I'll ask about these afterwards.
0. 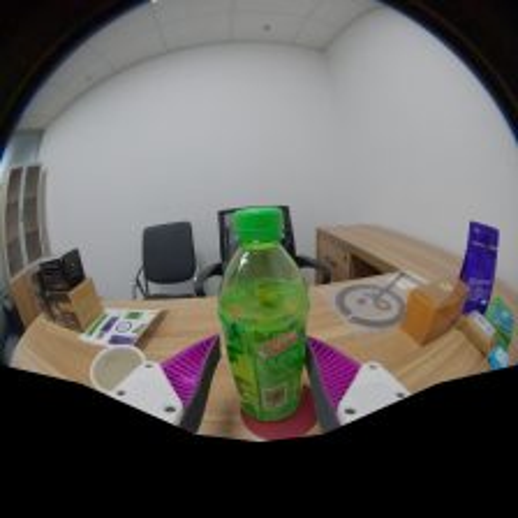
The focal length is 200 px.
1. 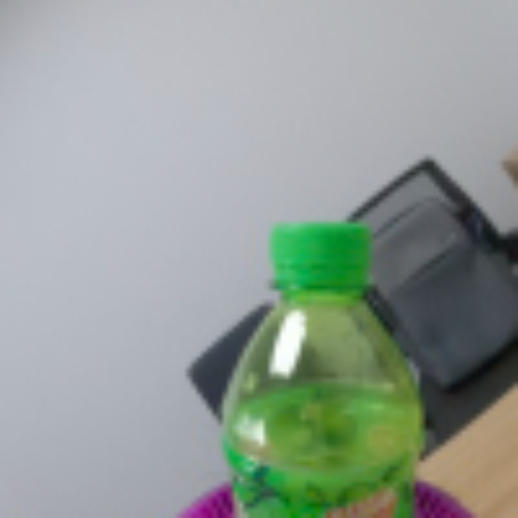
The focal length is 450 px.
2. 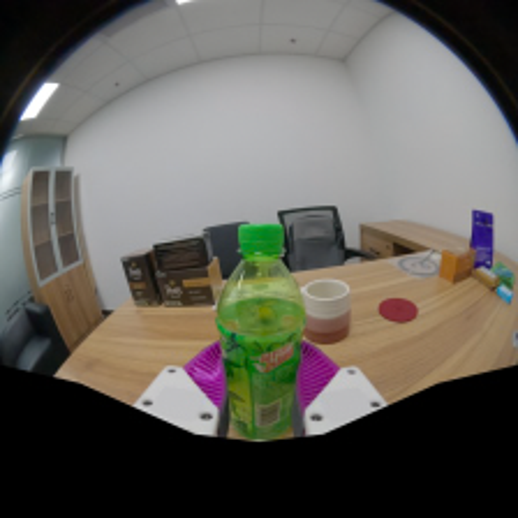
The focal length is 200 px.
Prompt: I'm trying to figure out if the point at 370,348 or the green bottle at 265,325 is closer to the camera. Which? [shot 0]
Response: The green bottle at 265,325.

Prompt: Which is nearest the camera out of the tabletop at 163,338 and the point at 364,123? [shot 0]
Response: The tabletop at 163,338.

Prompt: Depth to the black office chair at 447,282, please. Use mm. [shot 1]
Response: 993 mm.

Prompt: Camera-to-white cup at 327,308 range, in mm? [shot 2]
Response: 273 mm.

